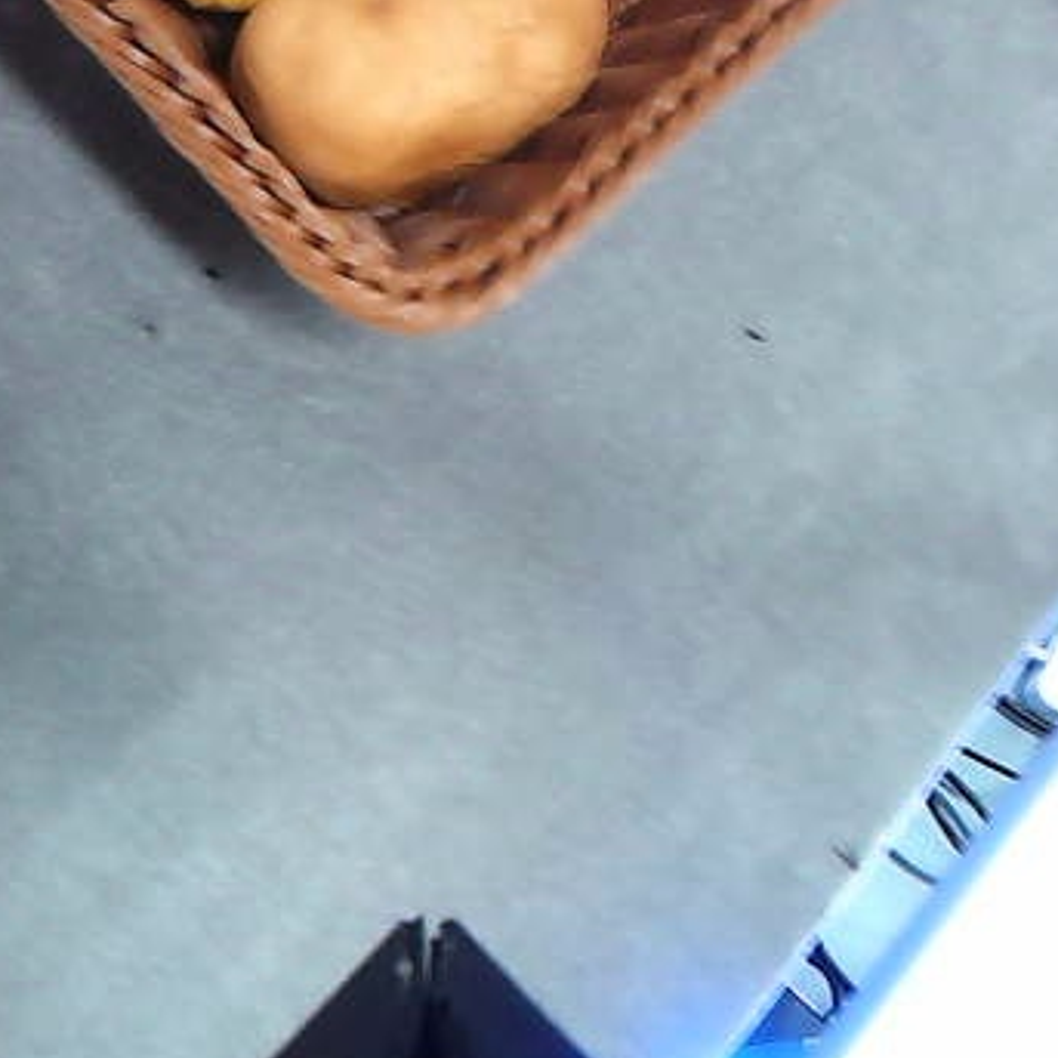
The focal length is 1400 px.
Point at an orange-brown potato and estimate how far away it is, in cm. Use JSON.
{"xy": [424, 63], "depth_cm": 36.1}
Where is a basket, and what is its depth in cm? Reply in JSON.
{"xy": [467, 254], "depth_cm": 36.4}
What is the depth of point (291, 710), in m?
0.381
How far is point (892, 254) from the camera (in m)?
0.450
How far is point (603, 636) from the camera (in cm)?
40.5
